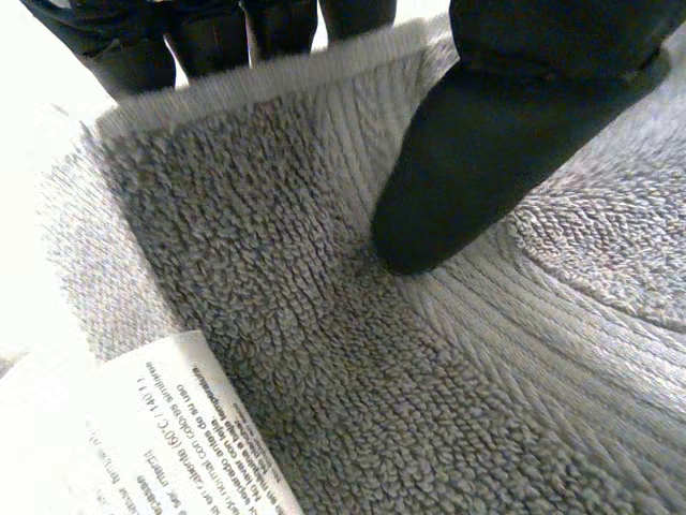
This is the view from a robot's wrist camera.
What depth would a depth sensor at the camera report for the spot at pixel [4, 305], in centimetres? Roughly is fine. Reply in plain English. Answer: It's about 44 cm away.
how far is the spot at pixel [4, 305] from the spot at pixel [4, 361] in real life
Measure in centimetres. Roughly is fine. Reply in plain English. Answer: Estimated: 6 cm.
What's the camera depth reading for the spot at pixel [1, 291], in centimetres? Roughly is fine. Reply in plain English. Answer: Estimated at 43 cm.
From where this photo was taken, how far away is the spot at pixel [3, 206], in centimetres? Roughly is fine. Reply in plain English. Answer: It's roughly 42 cm from the lens.
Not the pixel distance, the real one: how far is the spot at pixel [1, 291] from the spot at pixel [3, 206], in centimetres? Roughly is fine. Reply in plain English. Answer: Close to 9 cm.
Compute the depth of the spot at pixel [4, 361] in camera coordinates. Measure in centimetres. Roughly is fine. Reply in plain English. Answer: Maybe 44 cm.
